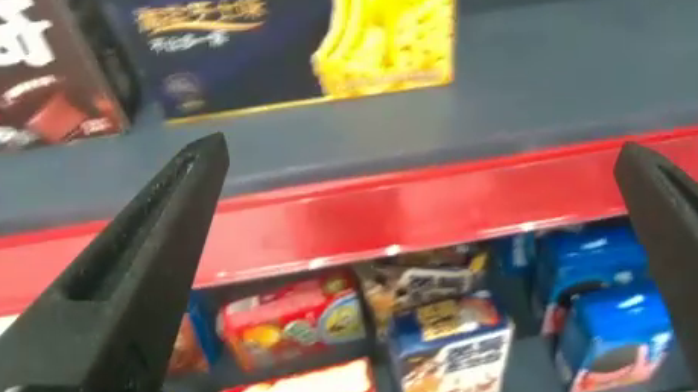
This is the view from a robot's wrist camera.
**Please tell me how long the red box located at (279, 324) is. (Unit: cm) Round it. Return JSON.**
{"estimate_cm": 16}

